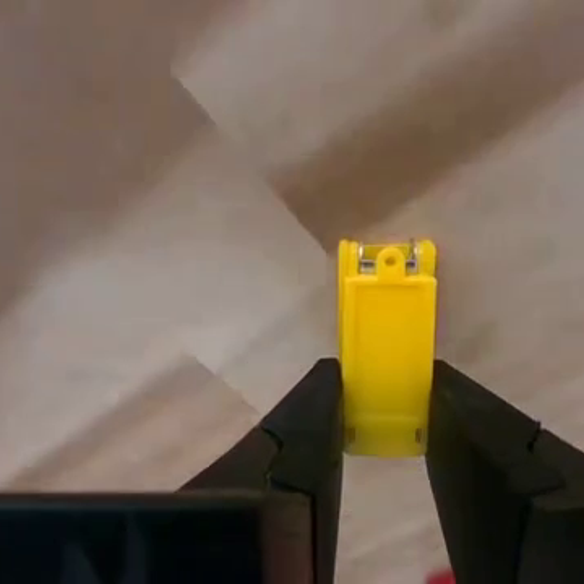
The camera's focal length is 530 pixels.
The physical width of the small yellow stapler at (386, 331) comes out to 17 mm.
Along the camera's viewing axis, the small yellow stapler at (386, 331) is 91 mm out.
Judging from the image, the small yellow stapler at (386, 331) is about 39 mm long.
